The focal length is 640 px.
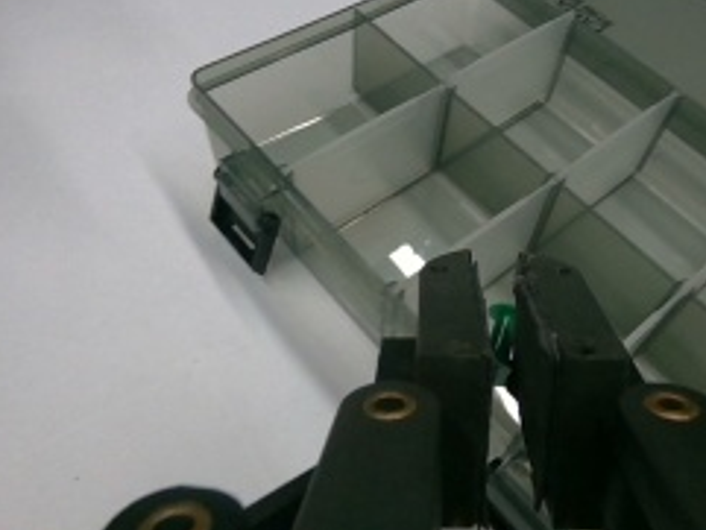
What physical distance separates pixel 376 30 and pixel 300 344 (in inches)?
4.30

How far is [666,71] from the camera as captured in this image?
269 millimetres

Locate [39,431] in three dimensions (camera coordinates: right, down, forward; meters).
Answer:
(-0.084, 0.046, 0.186)

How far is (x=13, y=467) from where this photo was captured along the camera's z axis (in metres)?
0.181

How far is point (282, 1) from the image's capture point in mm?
292

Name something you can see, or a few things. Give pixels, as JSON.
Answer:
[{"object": "small green pushpin", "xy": [499, 329]}]

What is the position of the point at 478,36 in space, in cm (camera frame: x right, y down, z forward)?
(5.3, -9.5, 26.0)

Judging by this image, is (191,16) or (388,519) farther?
(191,16)

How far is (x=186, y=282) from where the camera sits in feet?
0.693

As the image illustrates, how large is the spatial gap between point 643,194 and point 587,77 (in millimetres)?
49

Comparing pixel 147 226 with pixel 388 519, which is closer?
pixel 388 519

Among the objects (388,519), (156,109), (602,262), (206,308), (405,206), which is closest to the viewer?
(388,519)

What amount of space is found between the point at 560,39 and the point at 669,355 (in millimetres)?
120

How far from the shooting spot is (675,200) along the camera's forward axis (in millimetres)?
226

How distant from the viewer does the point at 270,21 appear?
283 mm

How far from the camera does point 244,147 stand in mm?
190

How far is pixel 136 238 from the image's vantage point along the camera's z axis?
221mm

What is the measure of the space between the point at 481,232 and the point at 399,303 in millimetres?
31
